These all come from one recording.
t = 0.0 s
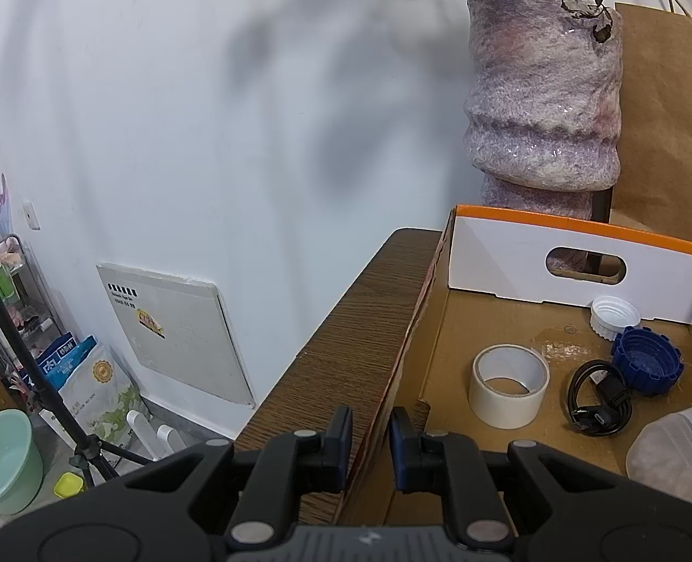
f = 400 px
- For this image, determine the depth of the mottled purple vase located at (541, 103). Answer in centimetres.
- 23.9 centimetres.
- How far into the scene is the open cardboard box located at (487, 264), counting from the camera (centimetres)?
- 30.9 centimetres.
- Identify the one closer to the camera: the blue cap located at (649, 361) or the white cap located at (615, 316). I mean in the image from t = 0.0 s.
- The blue cap.
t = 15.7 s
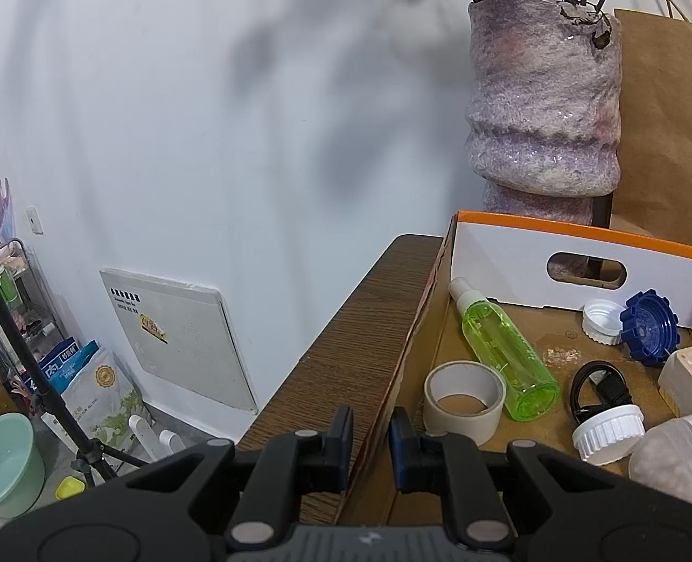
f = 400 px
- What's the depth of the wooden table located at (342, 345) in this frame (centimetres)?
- 27.1 centimetres.
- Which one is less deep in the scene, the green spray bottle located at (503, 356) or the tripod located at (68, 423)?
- The green spray bottle.
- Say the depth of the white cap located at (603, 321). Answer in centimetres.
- 26.0 centimetres.
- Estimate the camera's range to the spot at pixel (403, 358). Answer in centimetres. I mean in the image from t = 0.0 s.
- 16.5 centimetres.
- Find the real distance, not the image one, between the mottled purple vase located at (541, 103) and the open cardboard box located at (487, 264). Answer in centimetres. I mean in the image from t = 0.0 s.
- 13.5 centimetres.
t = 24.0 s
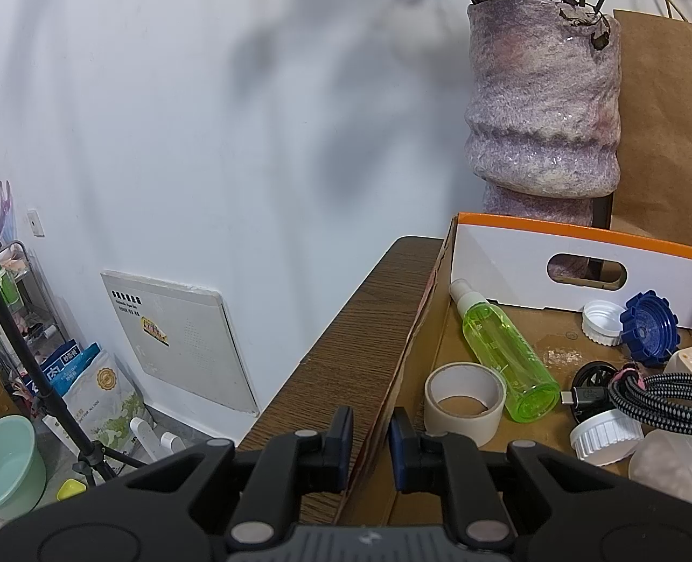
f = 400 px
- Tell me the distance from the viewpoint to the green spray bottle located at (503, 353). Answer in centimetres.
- 23.4 centimetres.
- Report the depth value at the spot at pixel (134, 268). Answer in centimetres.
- 81.8 centimetres.
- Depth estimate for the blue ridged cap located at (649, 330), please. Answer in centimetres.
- 22.7 centimetres.
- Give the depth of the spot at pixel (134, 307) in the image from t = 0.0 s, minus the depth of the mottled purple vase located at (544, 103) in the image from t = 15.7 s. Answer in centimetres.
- 64.2 centimetres.
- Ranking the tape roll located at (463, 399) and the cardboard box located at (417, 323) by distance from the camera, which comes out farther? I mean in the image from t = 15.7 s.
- The tape roll.
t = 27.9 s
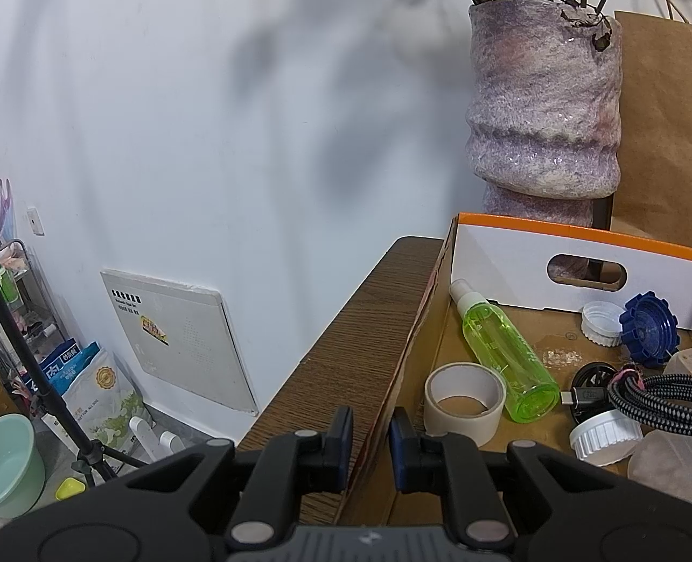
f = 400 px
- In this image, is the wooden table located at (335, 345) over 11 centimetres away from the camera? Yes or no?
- Yes.
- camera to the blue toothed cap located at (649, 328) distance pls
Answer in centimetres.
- 22.8 centimetres.
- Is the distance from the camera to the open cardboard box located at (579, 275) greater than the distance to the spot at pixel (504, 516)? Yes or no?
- Yes.
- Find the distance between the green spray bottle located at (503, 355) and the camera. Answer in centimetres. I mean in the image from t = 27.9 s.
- 23.4 centimetres.
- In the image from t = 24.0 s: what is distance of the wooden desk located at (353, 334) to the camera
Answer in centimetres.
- 28.1 centimetres.
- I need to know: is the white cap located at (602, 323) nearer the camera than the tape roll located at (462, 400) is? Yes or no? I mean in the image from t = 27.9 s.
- No.
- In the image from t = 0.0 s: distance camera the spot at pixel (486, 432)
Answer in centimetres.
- 20.6 centimetres.
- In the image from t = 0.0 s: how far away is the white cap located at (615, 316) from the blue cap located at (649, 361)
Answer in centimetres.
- 5.0 centimetres.
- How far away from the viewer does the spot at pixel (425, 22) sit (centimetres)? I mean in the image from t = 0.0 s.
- 35.7 centimetres.
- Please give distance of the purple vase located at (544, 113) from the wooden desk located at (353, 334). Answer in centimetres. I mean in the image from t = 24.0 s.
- 21.1 centimetres.
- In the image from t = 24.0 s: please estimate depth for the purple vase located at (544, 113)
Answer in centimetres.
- 24.3 centimetres.
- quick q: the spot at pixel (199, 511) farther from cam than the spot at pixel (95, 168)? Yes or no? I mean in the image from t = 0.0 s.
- No.
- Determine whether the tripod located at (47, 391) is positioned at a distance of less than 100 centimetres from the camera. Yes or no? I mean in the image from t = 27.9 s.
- Yes.
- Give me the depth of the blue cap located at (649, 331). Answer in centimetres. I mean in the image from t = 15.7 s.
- 22.6 centimetres.
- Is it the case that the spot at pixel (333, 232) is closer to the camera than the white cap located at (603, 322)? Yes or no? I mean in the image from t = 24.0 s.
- No.
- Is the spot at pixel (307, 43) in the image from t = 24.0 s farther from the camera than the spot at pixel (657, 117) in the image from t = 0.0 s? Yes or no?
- Yes.
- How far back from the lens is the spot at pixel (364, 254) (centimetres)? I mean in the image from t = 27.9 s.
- 54.3 centimetres.
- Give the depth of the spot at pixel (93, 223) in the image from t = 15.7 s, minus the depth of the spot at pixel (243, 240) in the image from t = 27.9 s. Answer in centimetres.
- 18.8 centimetres.
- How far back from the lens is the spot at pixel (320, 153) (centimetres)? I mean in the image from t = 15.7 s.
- 49.5 centimetres.
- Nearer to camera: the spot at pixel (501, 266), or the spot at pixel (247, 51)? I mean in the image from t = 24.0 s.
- The spot at pixel (501, 266).
